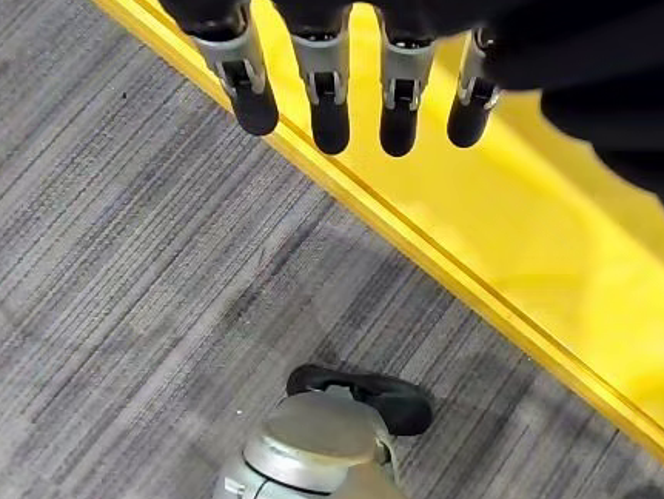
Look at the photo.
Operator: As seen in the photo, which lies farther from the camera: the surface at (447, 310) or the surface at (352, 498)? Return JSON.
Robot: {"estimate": "surface at (447, 310)"}
